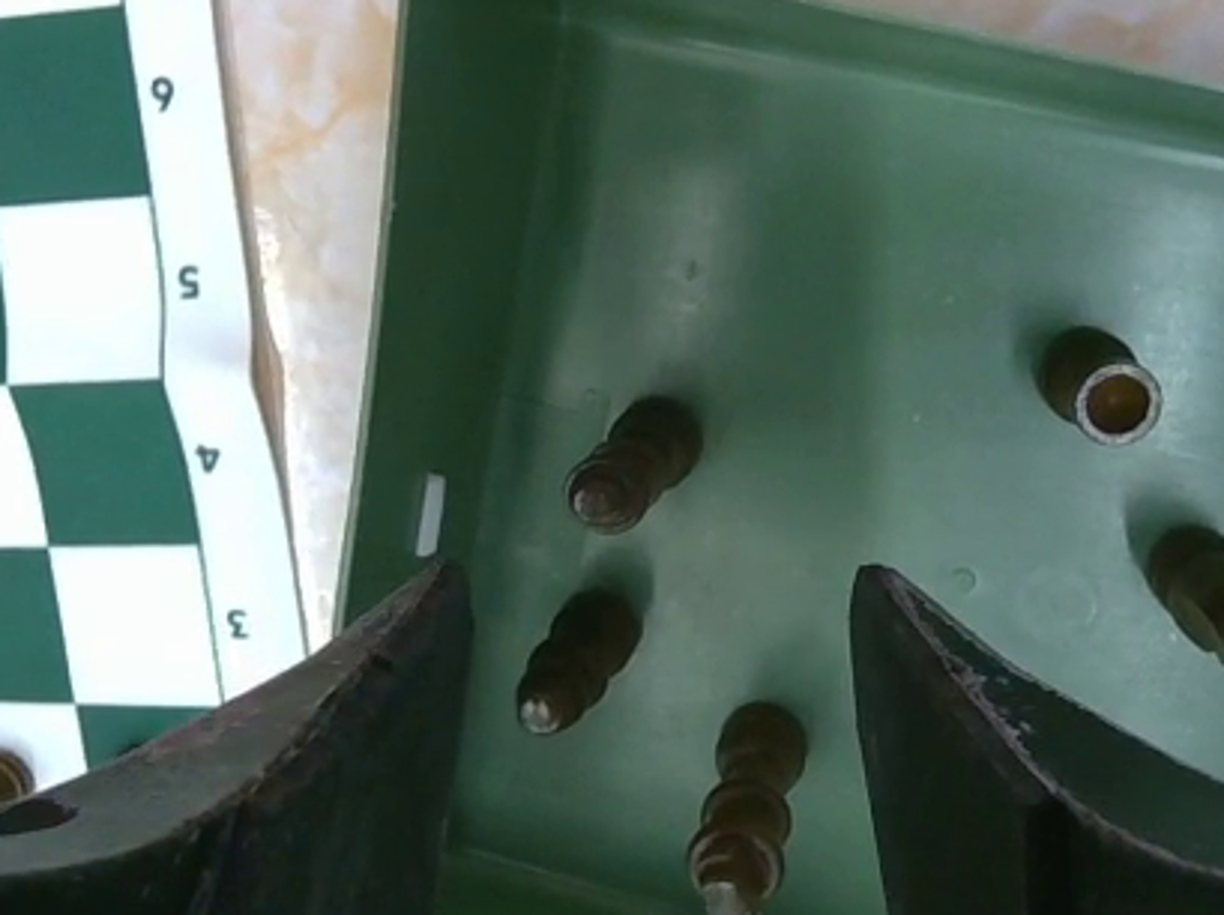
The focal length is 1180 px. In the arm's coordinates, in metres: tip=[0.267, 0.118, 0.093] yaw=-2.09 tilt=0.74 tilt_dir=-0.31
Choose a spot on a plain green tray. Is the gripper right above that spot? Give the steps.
Plain green tray: pixel (932, 183)
Going straight down, the gripper lands at: (743, 474)
Gap right in the picture ~ 0.034 m
Gap up in the picture ~ 0.055 m
Picture right, in the arm's axes = (cos(yaw), sin(yaw)) = (cos(-2.09), sin(-2.09)) = (-0.496, -0.868)
Picture up, in the arm's axes = (-sin(yaw), cos(yaw)) = (0.868, -0.496)
Move = gap right * picture right + gap up * picture up = 0.034 * (-0.496, -0.868) + 0.055 * (0.868, -0.496) = (0.031, -0.057) m
Target = tip + move = (0.267, 0.118) + (0.031, -0.057) = (0.298, 0.061) m
Length of the move = sqrt(0.031**2 + (-0.057)**2) = 0.065 m
Lined up (within 0.02 m)? 0.065 >= 0.02, so no
